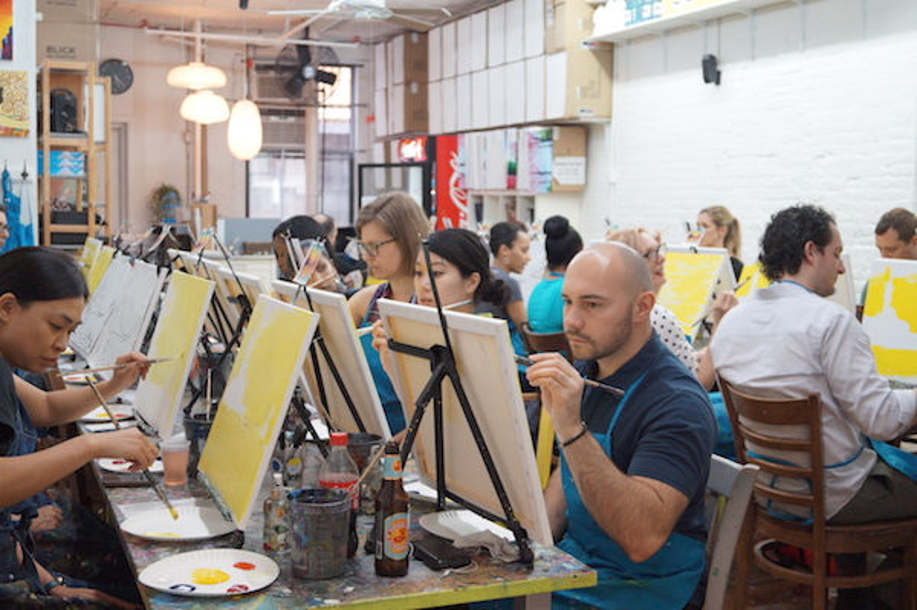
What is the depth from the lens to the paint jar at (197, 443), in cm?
240.8
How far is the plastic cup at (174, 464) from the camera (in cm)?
237.7
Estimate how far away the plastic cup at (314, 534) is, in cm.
177.1
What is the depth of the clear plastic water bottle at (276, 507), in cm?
193.8
